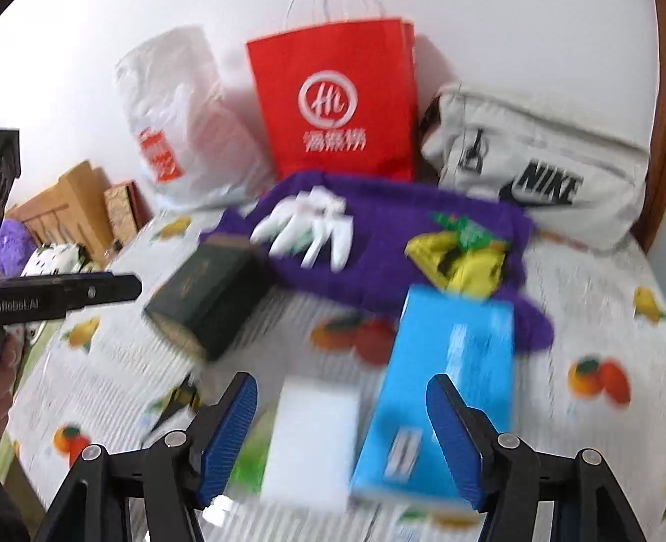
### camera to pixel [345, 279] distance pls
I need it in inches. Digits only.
11.3

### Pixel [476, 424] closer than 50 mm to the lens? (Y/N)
N

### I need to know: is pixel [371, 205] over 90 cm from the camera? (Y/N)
N

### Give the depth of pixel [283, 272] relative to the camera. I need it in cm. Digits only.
32.2

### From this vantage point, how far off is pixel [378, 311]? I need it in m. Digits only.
0.287

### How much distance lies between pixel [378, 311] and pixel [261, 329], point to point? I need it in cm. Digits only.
11.8

